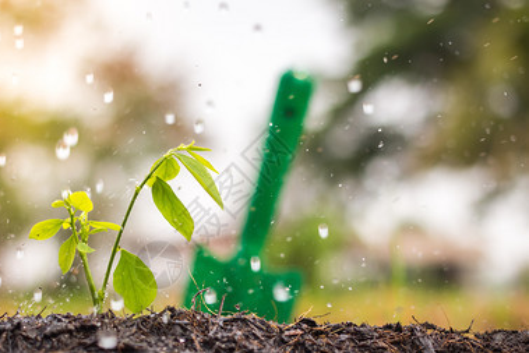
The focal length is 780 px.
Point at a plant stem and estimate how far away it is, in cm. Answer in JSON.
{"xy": [124, 222], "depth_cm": 41.0}
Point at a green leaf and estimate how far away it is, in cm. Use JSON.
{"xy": [172, 208], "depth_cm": 41.8}
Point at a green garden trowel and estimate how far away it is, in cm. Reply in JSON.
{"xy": [246, 264], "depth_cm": 53.7}
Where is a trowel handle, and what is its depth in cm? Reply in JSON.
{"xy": [277, 156], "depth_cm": 53.7}
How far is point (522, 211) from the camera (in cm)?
60.3
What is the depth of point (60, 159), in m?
0.54
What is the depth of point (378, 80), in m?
0.62
